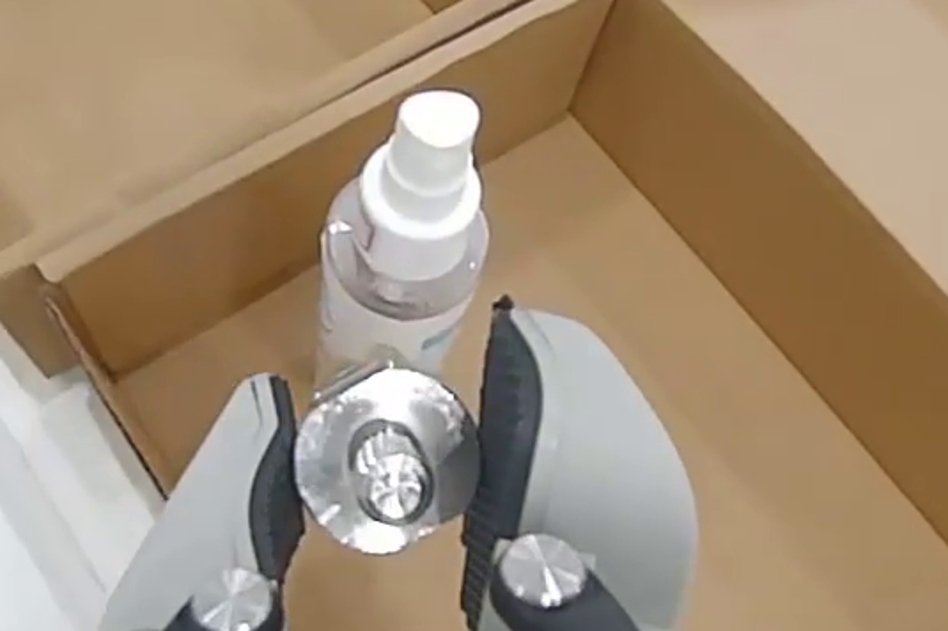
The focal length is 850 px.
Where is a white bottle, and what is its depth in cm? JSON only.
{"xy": [403, 241], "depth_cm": 17.8}
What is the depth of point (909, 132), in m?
0.285
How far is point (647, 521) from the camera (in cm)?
10.1
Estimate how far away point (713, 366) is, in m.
0.299
